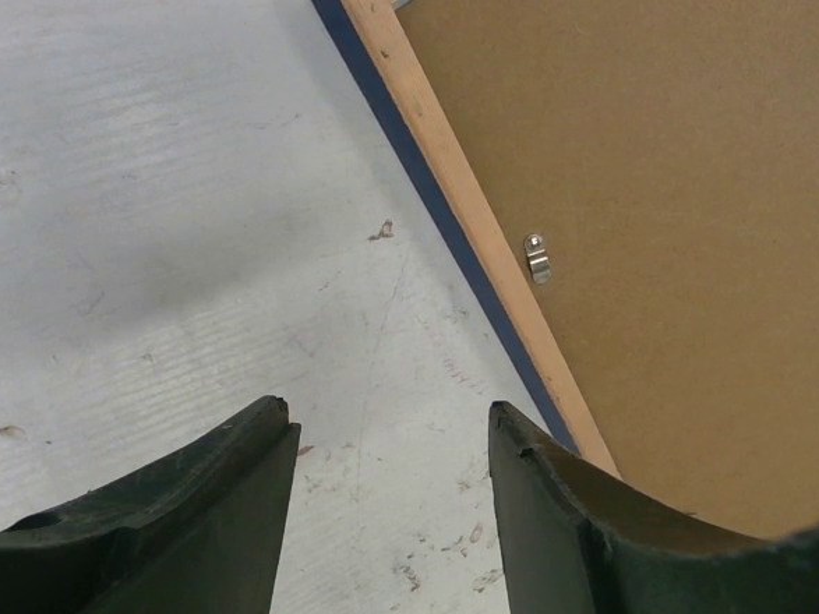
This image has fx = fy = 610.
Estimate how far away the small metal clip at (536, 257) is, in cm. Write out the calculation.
True span: about 2.2 cm
Edges: (529, 234), (544, 282)
Span in the image = sqrt((544 - 529)^2 + (282 - 234)^2) = 50 px
Distance from the camera = focal length * true span / span in the image = 610 * 2.2 / 50 = 26.8 cm
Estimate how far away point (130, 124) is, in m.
0.18
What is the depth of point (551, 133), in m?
0.23
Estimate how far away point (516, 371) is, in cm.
28.4
